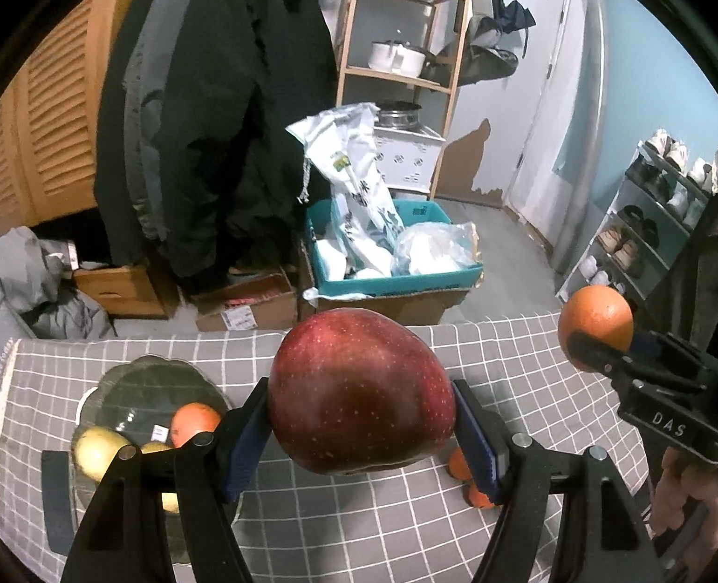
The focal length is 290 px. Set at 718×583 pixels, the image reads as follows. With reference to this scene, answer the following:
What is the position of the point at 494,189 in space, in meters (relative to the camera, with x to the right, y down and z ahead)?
(0.910, -0.700, 1.698)

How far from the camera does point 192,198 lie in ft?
1.355

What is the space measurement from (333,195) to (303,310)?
0.302 metres

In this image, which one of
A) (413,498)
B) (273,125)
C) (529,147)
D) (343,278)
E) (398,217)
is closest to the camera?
(413,498)

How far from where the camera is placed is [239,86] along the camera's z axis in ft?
1.166

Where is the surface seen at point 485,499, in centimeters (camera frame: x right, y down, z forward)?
(13.6, 22.1, 22.3)

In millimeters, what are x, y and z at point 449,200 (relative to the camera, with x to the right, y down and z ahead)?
(576, -588, 1706)

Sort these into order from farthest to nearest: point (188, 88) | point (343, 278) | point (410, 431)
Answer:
point (343, 278) > point (188, 88) > point (410, 431)

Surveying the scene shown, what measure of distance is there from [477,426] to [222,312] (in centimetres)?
66.7

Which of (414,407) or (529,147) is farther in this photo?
(529,147)

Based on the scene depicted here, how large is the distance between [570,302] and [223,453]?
21.0cm

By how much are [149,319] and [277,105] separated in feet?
2.495

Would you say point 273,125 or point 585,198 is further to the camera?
point 585,198

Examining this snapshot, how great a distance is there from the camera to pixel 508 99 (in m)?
1.229

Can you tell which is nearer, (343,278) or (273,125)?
(273,125)

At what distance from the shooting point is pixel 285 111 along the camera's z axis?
0.433 metres

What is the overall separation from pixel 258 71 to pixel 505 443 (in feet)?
1.867

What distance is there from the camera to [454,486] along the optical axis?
0.265 m

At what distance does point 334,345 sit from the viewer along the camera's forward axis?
0.085 metres

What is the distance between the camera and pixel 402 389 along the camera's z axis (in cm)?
8.0

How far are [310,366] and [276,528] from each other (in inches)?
9.68

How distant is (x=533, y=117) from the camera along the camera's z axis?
1305 mm

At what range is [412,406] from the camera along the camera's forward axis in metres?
0.079
